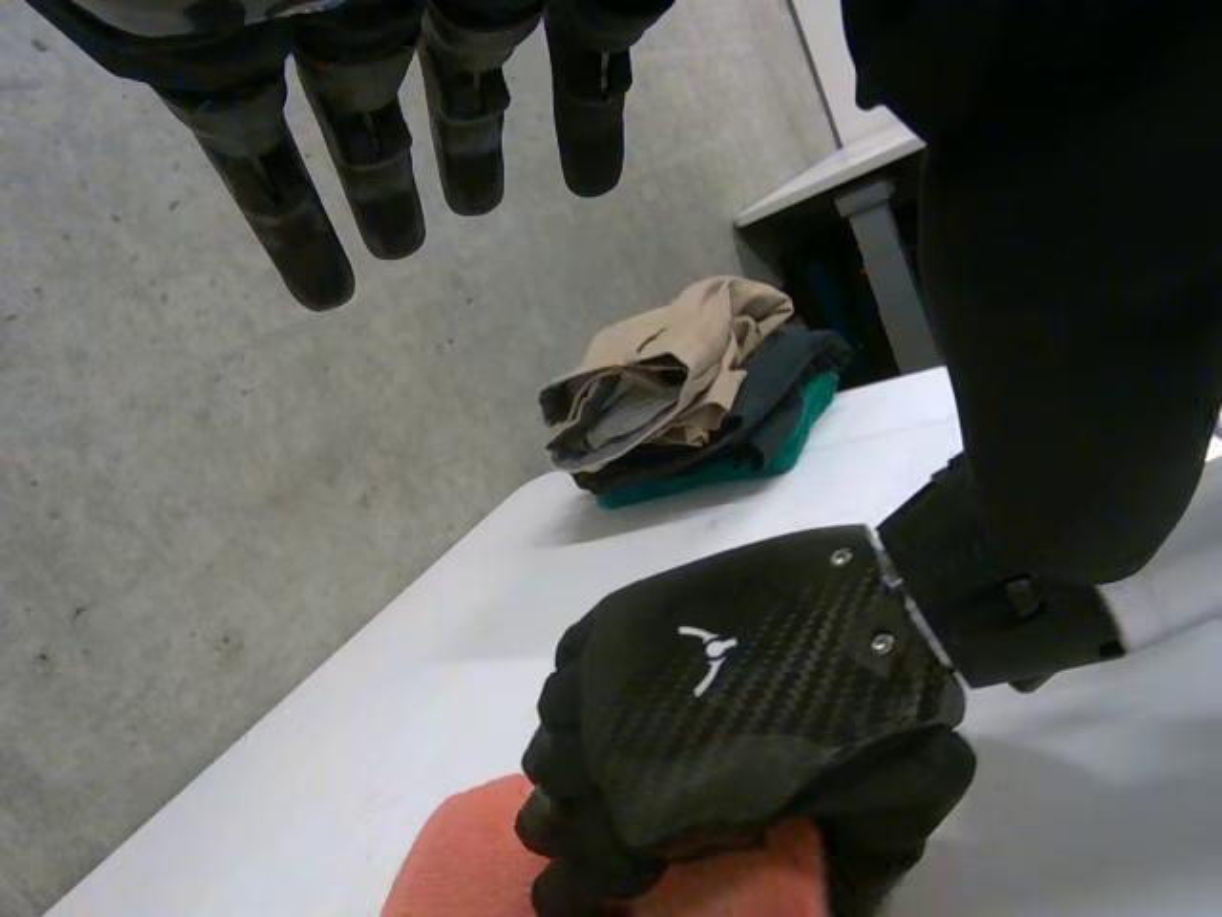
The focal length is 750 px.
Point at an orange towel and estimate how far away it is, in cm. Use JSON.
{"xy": [774, 883], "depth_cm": 18.7}
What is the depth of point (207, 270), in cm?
71.9
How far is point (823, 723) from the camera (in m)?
0.183
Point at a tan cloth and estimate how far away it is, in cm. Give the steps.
Pixel: (659, 373)
Edge pixels: (556, 434), (782, 323)
Size in pixels = sqrt((782 - 556)**2 + (434 - 323)**2) = 252 px
Actual size ~ 22.4 cm
Depth = focal length * actual size / size in pixels = 750 * 22.4 / 252 = 66.7 cm
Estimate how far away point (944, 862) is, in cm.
26.3
